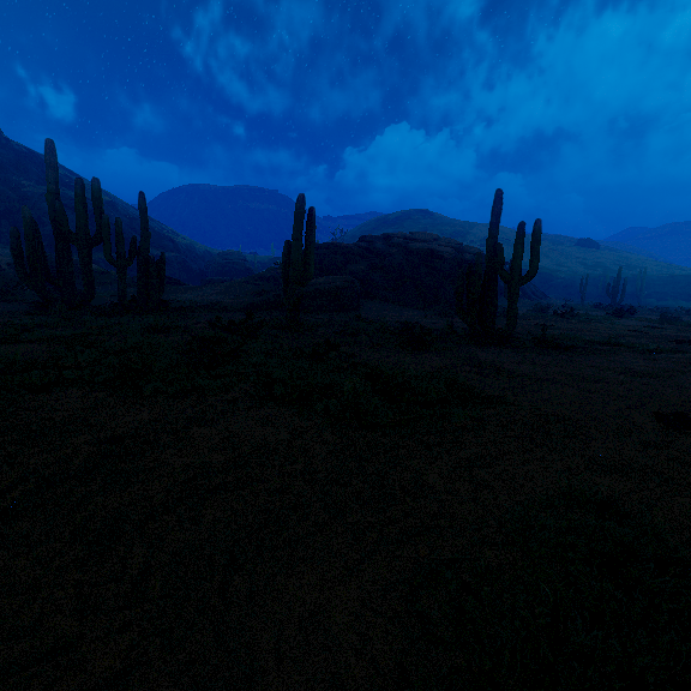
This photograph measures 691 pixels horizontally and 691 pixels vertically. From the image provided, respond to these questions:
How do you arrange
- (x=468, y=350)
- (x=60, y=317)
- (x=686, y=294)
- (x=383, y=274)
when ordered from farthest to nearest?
(x=686, y=294)
(x=383, y=274)
(x=60, y=317)
(x=468, y=350)

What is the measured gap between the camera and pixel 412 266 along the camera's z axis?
22.1 meters

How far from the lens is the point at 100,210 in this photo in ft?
43.3

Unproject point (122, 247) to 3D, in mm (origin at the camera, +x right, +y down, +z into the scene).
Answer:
(-7172, -3143, 12285)

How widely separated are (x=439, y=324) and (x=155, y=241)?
145 feet

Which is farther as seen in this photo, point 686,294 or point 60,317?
point 686,294

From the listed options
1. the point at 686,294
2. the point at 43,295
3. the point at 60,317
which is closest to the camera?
the point at 60,317

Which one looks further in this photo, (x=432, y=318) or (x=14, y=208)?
(x=14, y=208)

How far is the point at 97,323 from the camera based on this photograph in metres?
9.00

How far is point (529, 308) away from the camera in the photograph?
27.2 m

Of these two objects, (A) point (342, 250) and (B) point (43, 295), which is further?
(A) point (342, 250)

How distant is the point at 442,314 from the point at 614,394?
493 inches

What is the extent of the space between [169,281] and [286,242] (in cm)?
1896

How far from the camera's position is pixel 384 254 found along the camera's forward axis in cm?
2363

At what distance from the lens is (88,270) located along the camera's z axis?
13.4m

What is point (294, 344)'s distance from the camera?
800 centimetres

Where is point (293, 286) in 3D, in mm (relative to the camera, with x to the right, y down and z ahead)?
(-1398, -1580, 10267)

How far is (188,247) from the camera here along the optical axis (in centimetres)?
5288

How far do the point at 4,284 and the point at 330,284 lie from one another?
16194mm

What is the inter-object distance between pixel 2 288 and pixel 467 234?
2990 inches

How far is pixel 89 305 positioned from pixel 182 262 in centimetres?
3310

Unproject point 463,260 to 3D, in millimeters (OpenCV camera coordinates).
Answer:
(6608, -4721, 21764)

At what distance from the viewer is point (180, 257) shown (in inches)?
1781
